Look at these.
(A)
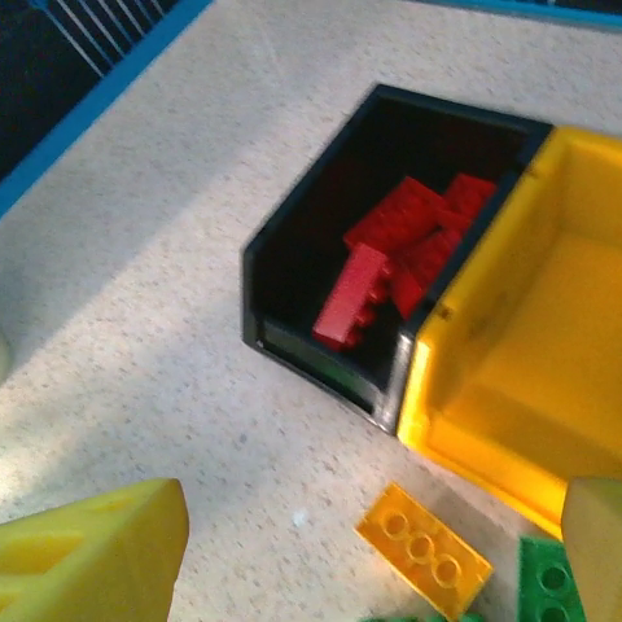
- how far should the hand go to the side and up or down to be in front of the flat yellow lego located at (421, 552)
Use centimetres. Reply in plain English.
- The lateral and vertical move bringing the gripper in line with the flat yellow lego located at (421, 552) is 2.5cm right and 14.1cm down.
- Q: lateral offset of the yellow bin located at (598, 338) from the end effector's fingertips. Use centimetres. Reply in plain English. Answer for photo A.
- Measured left/right from the fingertips, the yellow bin located at (598, 338) sits 12.8cm right.
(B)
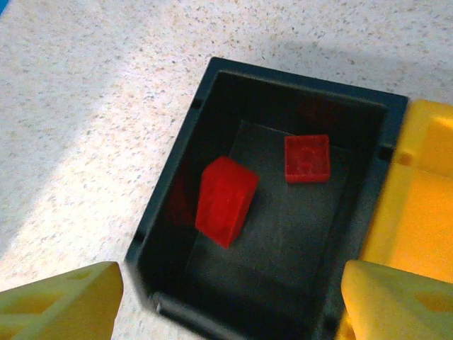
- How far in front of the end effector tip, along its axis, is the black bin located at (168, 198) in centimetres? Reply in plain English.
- The gripper's remaining advance to be level with the black bin located at (168, 198) is 7.9cm.
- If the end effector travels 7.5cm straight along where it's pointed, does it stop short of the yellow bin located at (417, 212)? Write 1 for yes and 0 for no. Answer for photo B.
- 1
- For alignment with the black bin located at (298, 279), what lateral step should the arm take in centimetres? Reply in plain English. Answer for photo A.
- Compared with the fingertips, the black bin located at (298, 279) sits off to the side by 4.6cm left.
